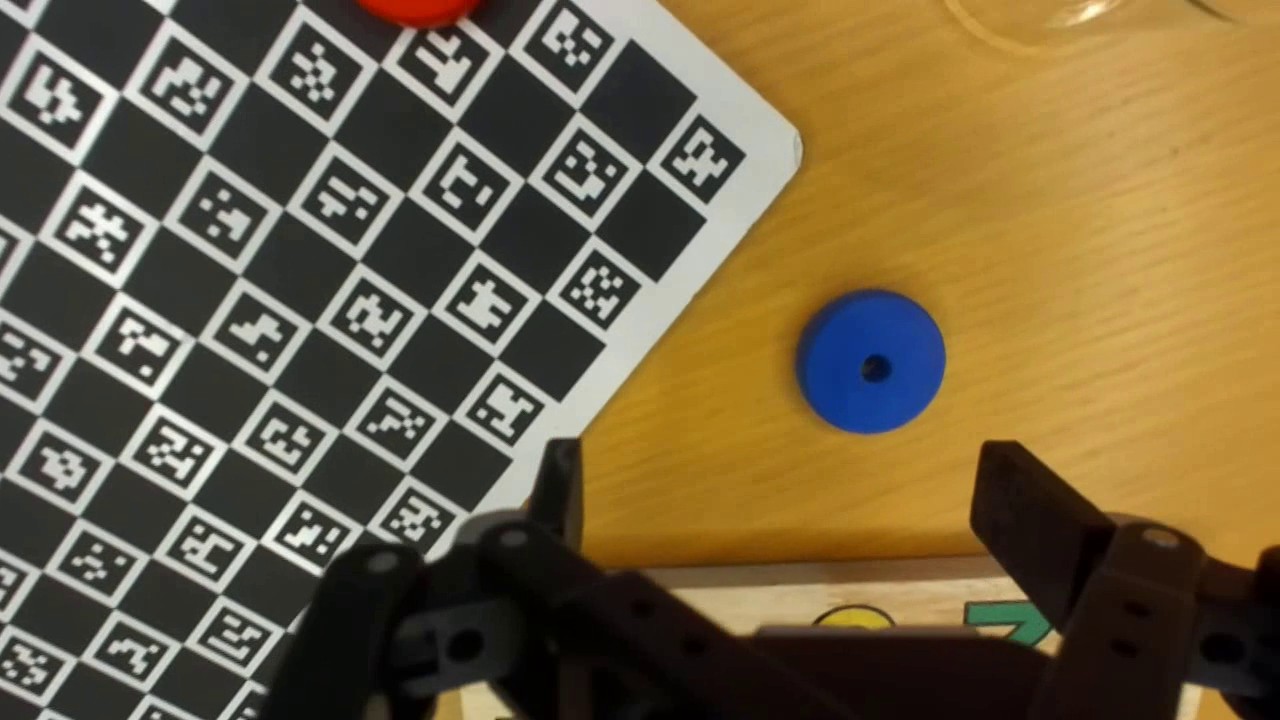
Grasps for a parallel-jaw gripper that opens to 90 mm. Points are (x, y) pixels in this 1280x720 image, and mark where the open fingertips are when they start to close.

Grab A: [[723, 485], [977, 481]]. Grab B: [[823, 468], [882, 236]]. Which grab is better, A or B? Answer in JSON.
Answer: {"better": "B", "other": "misses"}

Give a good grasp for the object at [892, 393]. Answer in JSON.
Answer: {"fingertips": [[790, 445], [945, 270]]}

